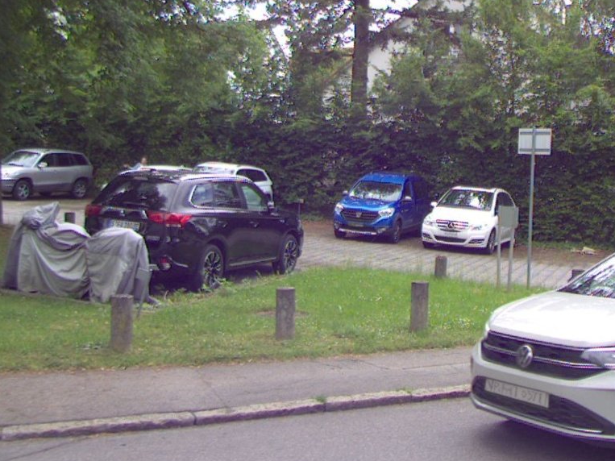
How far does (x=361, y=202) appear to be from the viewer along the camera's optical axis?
20.4m

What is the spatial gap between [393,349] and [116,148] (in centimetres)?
2434

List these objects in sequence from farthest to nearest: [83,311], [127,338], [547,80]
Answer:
[547,80], [83,311], [127,338]

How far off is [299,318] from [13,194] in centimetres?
1971

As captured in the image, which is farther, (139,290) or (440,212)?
(440,212)

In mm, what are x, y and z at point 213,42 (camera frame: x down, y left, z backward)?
(-3909, 2011, -17271)

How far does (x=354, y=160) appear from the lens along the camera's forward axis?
25811 mm

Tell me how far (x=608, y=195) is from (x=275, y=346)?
16.7 meters

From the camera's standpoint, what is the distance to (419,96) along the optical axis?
23.6m

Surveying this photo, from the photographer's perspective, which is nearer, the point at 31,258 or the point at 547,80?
the point at 31,258

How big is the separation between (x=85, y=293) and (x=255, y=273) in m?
3.30

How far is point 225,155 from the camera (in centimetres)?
2776

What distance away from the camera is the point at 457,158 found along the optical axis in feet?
78.2

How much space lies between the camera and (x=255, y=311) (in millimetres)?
9918

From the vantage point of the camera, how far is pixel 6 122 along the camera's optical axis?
13.6 m

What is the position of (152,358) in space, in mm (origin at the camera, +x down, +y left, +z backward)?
(1143, 1432, -7511)

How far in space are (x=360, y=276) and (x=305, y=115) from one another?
12764mm

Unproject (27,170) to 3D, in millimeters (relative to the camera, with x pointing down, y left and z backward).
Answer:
(-1907, 9169, -26644)

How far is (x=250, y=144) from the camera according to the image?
1055 inches

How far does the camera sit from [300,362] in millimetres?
7646

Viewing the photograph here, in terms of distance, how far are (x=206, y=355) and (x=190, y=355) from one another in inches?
5.9

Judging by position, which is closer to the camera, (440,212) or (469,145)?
(440,212)

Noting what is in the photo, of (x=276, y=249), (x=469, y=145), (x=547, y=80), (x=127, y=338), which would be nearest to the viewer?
(x=127, y=338)
